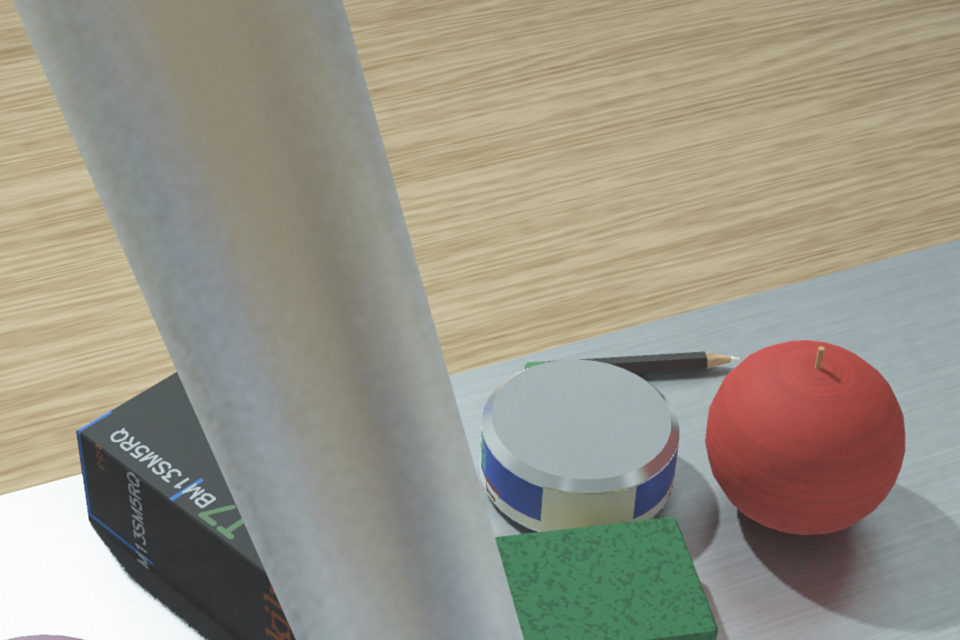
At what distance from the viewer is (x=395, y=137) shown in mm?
2378

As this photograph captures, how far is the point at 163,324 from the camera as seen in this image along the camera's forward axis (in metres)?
0.341

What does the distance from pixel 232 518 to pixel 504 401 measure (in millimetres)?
142

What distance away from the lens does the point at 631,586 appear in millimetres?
738

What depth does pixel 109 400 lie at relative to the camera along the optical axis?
1.967m

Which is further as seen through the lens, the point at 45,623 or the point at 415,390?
the point at 45,623

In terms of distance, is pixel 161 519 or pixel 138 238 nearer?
pixel 138 238

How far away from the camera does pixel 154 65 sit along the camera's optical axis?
0.933 feet

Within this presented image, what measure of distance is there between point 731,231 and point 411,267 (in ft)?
6.302

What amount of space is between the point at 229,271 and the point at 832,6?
8.092 feet

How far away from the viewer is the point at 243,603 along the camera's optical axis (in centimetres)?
72.2

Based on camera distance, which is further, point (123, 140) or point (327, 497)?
point (327, 497)

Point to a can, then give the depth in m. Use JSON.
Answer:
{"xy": [578, 446], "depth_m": 0.786}

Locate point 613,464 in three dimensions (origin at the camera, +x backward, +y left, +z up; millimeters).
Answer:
(-778, -55, -60)

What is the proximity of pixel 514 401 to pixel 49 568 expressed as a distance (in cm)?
20.7

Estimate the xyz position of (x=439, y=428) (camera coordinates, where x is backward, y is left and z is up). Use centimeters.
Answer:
(-37.0, 0.8, -2.1)

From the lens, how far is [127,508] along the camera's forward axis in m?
0.757

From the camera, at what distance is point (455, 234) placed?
221.8cm
